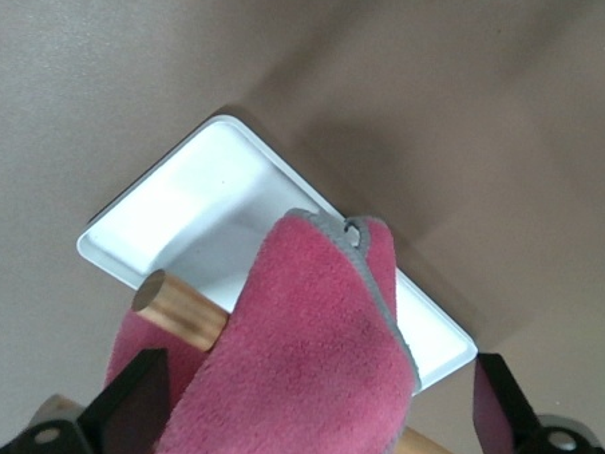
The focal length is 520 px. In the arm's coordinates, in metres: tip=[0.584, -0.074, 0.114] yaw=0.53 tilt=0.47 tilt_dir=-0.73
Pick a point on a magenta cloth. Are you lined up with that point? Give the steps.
Magenta cloth: at (292, 411)
Going straight down, the gripper lands at: (316, 336)
Offset right in the image ≈ -0.011 m
Offset up in the image ≈ -0.017 m
Image right, in the arm's axes = (cos(yaw), sin(yaw)) = (cos(0.53), sin(0.53)) = (0.863, 0.506)
Image up, in the arm's axes = (-sin(yaw), cos(yaw)) = (-0.506, 0.863)
Move = offset right × image right + offset up × image up = -0.011 × (0.863, 0.506) + (-0.017) × (-0.506, 0.863) = (-0.001, -0.020) m
New position = tip + move = (0.584, -0.074) + (-0.001, -0.020) = (0.583, -0.094) m
Distance to move = √((-0.001)² + (-0.020)²) = 0.02002 m
Lined up (within 0.02 m)? 0.02002 ≥ 0.02, so no
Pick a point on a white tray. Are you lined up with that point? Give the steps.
White tray: at (194, 220)
Going straight down, the gripper lands at: (316, 336)
Offset right in the image ≈ -0.052 m
Offset up in the image ≈ -0.009 m (measured parallel to the ground, though from here the point appears above the landing spot)
Image right, in the arm's axes = (cos(yaw), sin(yaw)) = (cos(0.53), sin(0.53)) = (0.863, 0.506)
Image up, in the arm's axes = (-sin(yaw), cos(yaw)) = (-0.506, 0.863)
Move = offset right × image right + offset up × image up = -0.052 × (0.863, 0.506) + (-0.009) × (-0.506, 0.863) = (-0.040, -0.034) m
New position = tip + move = (0.584, -0.074) + (-0.040, -0.034) = (0.544, -0.108) m
Distance to move = √((-0.040)² + (-0.034)²) = 0.052 m
Lined up (within 0.02 m)? 0.052 ≥ 0.02, so no
